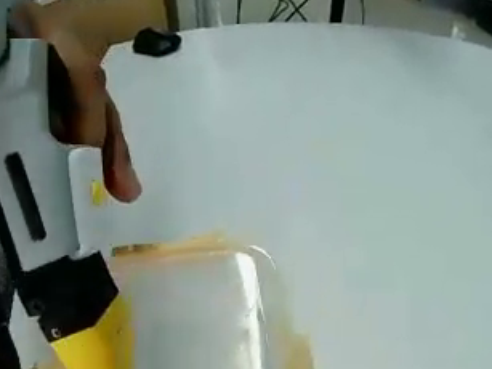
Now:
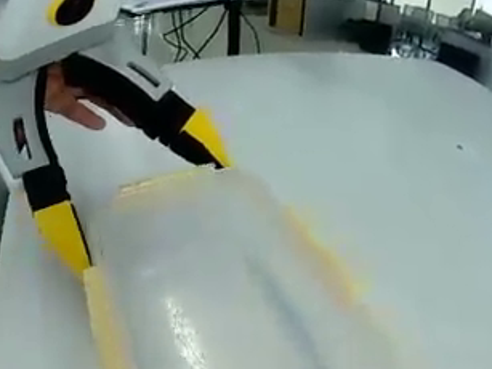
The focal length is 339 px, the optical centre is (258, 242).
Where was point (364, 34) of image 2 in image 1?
[484, 11]
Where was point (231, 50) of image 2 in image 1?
[334, 11]
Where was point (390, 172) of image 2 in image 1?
[471, 229]
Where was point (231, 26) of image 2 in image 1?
out of view
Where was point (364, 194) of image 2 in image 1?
[430, 259]
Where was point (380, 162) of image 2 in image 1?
[464, 212]
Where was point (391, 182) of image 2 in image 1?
[468, 245]
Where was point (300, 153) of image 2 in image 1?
[374, 180]
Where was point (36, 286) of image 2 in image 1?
hidden
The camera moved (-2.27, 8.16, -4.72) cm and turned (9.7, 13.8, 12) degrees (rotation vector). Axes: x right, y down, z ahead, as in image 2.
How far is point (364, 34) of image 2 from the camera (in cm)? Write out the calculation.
Match in image 1: (484, 11)
Lens distortion: too large to triangulate
Depth ≈ 374.0 cm
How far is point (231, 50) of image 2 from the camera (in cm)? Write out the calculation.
Match in image 1: (334, 11)
Lens distortion: too large to triangulate
Depth ≈ 85.6 cm
